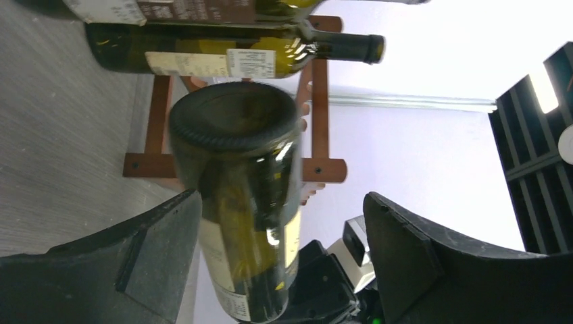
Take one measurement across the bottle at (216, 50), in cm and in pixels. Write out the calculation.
True size ≈ 29.1 cm
Edge pixels: (92, 52), (384, 48)
Size in the image = √((384 - 92)² + (52 - 48)²) = 292 px
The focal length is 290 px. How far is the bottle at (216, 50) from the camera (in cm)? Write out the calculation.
Distance = focal length × true size / size in the image = 290 × 29.1 / 292 = 28.9 cm
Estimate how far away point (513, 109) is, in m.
2.211
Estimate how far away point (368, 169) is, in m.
0.901
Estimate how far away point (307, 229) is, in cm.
82.3
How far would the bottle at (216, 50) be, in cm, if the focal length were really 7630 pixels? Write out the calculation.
Distance = focal length × true size / size in the image = 7630 × 29.1 / 292 = 760.4 cm
